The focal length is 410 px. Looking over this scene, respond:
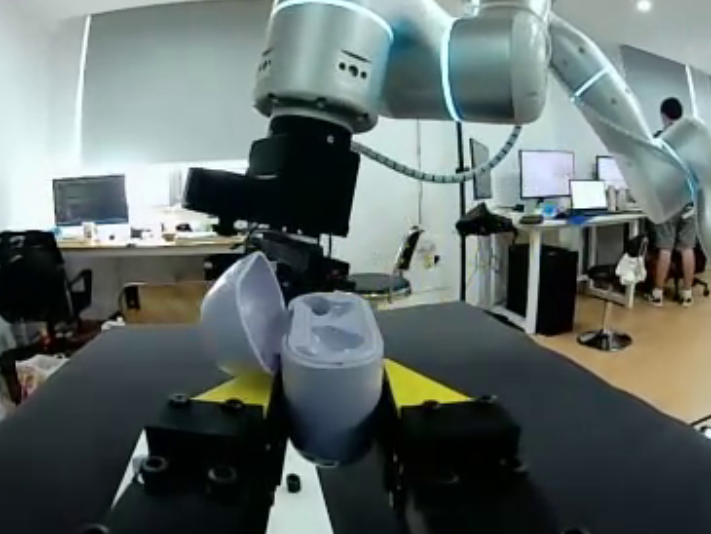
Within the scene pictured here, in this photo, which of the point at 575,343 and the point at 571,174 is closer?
the point at 575,343

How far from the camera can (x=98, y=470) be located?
0.28 metres

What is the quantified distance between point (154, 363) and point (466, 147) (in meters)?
2.72

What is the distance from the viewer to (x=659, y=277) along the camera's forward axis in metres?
2.48

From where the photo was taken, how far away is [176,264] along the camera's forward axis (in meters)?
2.56

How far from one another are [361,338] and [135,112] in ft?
10.04

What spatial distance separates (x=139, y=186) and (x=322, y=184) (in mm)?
2803

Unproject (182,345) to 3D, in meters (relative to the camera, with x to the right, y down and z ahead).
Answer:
(-0.266, 0.129, 0.593)

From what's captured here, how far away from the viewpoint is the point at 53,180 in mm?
2194

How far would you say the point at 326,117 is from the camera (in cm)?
26.4

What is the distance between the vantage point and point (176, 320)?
1303mm

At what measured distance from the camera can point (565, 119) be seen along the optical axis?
2984 mm

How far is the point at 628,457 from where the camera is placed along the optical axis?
0.27 meters

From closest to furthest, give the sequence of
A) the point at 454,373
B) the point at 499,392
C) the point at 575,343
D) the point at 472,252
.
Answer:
the point at 499,392, the point at 454,373, the point at 575,343, the point at 472,252

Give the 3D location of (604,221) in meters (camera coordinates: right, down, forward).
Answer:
(1.653, -0.245, 2.348)

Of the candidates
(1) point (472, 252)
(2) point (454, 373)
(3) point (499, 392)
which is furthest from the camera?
(1) point (472, 252)

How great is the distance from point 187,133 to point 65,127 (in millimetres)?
1025

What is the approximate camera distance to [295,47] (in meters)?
0.24

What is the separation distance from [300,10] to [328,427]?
10.18 inches

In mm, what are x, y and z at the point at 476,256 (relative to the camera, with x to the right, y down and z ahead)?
(887, -64, 2933)

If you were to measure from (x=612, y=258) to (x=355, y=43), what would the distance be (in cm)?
368.1

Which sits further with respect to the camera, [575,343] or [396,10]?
[575,343]

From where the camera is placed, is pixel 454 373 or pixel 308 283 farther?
pixel 454 373
